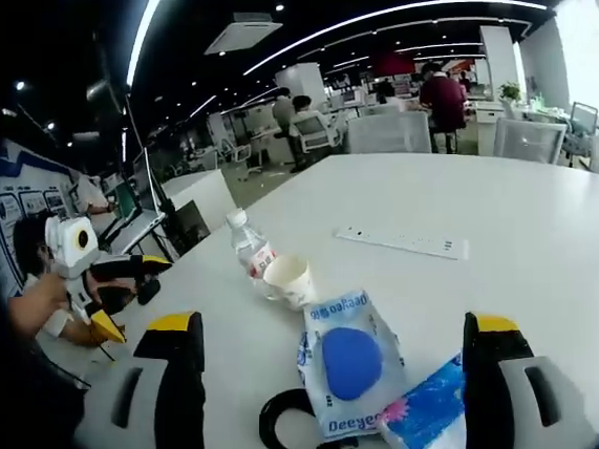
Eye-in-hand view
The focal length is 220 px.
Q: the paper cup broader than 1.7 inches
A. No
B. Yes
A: B
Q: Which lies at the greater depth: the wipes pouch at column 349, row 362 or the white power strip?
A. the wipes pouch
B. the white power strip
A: B
